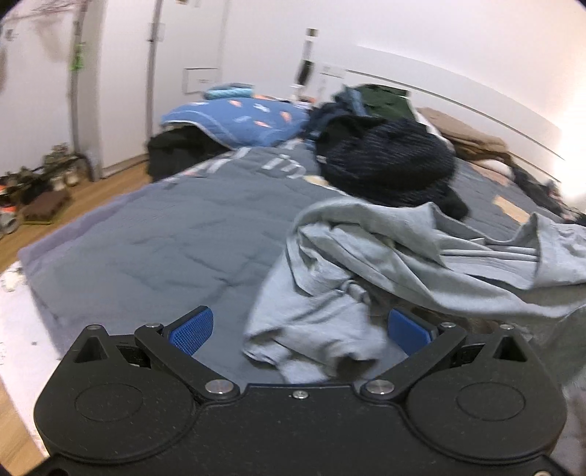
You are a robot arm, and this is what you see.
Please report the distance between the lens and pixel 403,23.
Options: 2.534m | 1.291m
1.291m

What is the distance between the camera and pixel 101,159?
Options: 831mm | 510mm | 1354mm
1354mm

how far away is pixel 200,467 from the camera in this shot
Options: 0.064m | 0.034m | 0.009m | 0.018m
0.034m

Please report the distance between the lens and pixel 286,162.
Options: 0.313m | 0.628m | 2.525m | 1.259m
0.628m

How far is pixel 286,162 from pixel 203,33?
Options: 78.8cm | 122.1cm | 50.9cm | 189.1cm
189.1cm

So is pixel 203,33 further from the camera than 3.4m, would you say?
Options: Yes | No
No

